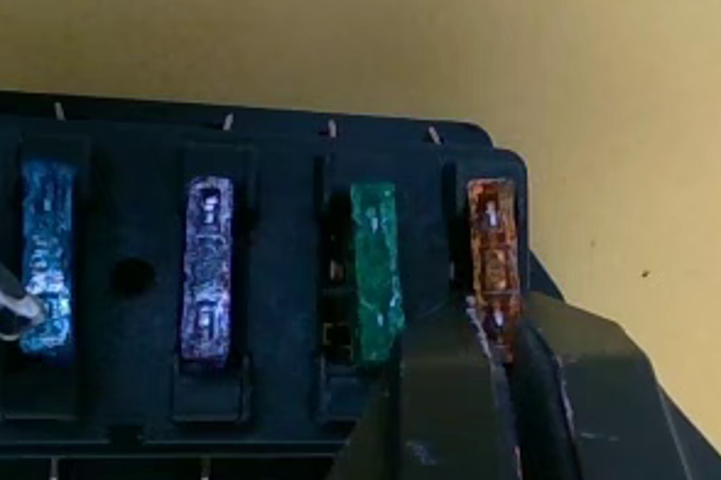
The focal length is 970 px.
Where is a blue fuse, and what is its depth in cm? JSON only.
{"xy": [47, 177], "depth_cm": 10.4}
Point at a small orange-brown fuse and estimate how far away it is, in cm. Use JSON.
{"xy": [494, 211], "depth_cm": 11.1}
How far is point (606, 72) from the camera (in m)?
0.150
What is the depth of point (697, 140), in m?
0.152
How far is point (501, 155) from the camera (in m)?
0.121
